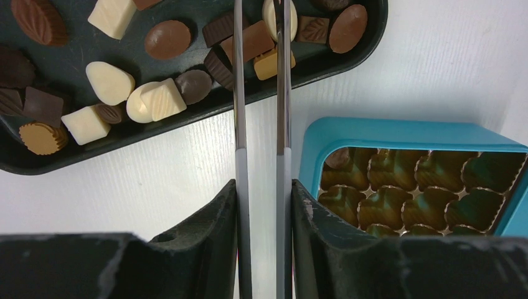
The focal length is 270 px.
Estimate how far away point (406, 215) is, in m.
0.26
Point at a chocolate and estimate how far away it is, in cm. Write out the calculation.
Position in the image: (348, 26)
Edges: (335, 20), (361, 36)
Apparent size = sqrt((361 - 335)^2 + (36 - 20)^2) = 31 px
True size: about 2.4 cm
Distance = focal length * true size / apparent size = 270 * 2.4 / 31 = 20.9 cm
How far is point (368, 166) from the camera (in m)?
0.24
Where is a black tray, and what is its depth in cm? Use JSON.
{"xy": [61, 61], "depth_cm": 21.4}
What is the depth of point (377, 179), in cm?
24.0
